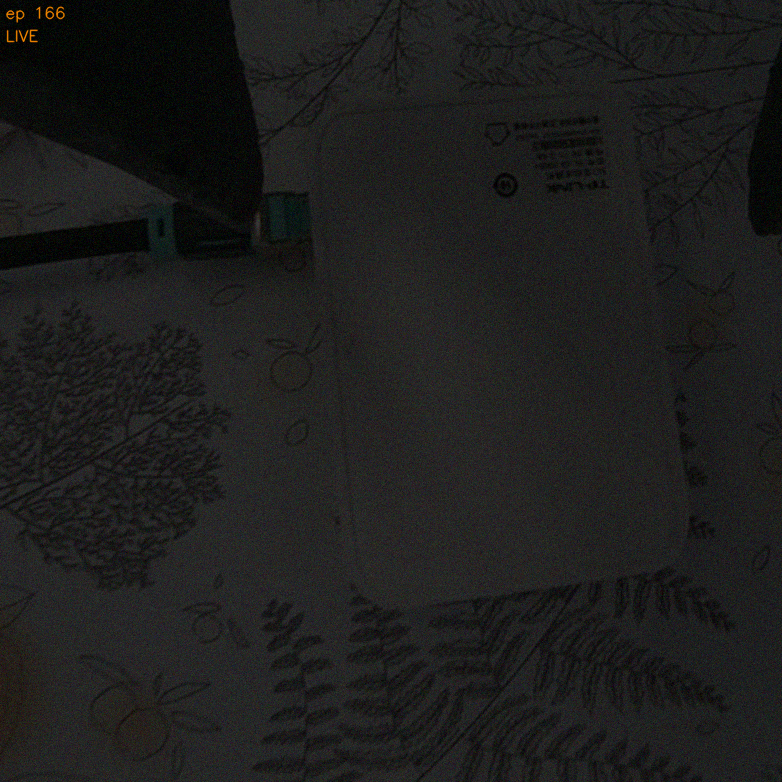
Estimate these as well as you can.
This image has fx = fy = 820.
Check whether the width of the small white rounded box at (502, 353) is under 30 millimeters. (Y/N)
N

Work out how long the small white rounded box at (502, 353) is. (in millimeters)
101

